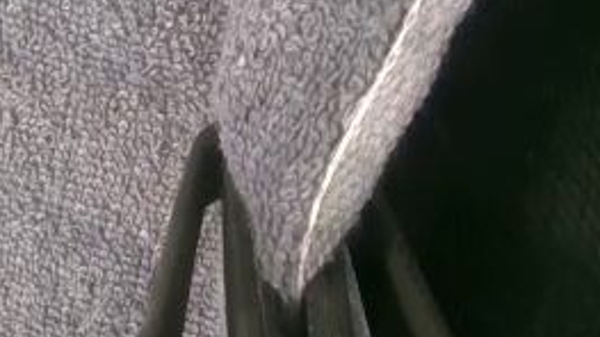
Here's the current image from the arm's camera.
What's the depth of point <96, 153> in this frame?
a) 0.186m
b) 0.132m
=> b
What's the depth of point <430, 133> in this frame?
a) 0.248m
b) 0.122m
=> b
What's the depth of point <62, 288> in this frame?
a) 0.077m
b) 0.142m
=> b
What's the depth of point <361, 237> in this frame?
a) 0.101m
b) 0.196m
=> a
